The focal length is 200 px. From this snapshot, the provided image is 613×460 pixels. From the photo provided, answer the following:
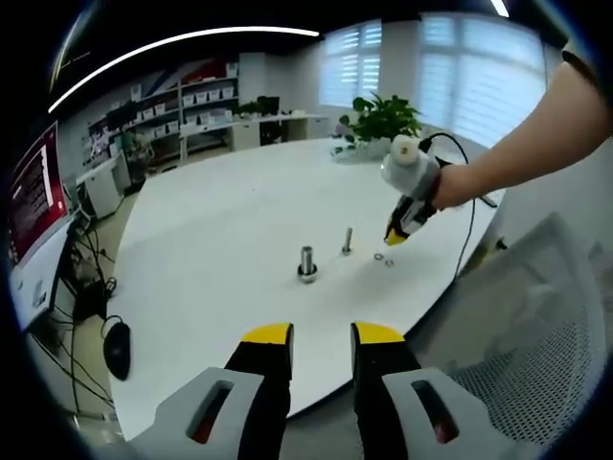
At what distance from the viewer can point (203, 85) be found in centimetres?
331.8

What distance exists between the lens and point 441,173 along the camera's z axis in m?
0.246

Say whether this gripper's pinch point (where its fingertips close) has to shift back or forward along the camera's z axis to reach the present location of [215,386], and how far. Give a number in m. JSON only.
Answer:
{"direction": "back", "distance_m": 0.075}

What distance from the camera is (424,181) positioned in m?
0.245

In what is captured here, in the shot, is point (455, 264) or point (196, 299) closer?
point (196, 299)

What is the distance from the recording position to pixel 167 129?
3.357 metres

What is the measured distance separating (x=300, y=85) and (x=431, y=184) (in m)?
5.133

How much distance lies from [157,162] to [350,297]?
5004mm

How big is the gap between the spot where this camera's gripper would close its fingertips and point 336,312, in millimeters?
199

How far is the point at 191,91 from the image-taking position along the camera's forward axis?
3.226 m

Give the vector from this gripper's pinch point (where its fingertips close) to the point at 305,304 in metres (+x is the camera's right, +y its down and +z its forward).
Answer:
(-0.021, 0.064, 0.194)

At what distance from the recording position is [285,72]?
4.093 m

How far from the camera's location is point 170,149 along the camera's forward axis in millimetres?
3646

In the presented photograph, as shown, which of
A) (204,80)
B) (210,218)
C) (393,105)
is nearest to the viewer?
(210,218)

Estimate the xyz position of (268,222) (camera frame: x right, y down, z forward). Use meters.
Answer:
(-0.127, -0.029, 0.494)

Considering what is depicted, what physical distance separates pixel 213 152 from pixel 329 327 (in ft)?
14.325

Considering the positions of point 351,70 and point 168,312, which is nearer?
point 168,312

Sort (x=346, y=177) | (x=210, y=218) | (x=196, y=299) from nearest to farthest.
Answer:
(x=196, y=299)
(x=210, y=218)
(x=346, y=177)

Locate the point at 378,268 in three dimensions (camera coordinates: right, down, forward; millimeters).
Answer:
(117, 68, 385)

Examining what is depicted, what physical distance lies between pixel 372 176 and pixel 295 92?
4.841 meters

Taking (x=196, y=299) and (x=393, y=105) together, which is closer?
(x=196, y=299)

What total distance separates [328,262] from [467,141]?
246.8 centimetres

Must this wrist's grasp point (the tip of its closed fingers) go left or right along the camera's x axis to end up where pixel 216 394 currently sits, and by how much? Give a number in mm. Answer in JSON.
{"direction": "left", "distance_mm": 33}

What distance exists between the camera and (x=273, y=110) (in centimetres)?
321.6

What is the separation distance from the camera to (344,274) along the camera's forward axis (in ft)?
1.220

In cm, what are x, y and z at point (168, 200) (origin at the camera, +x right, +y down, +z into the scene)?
(-56.0, -12.4, 58.9)

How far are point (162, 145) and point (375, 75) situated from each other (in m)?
4.828
